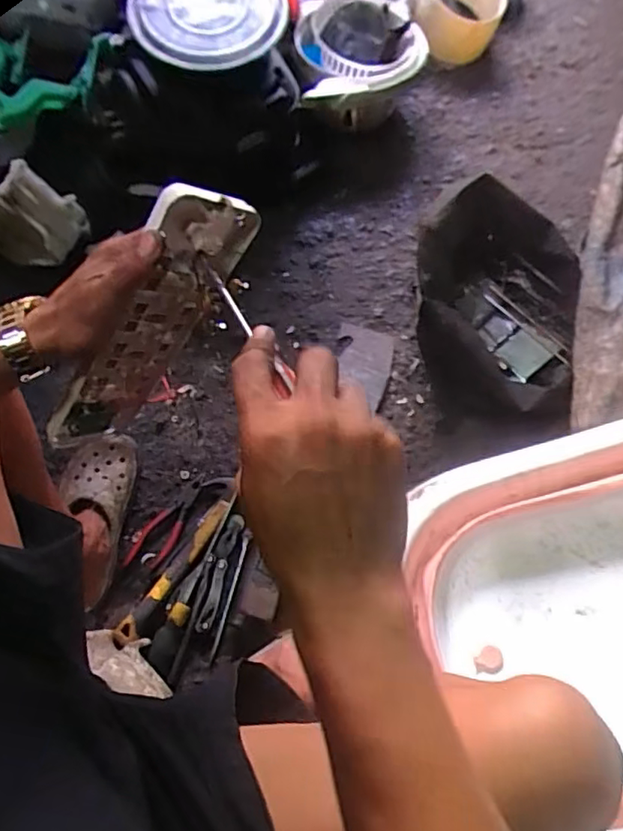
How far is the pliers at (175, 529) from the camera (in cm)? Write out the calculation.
Edge pixels: (205, 484), (123, 570)
Physical span across the view ≈ 18.0 cm
Span in pixels = √((205 - 123)² + (570 - 484)²) = 119 px
Focal length ≈ 590 px
Distance = focal length × physical span / span in pixels = 590 × 18.0 / 119 = 89.2 cm
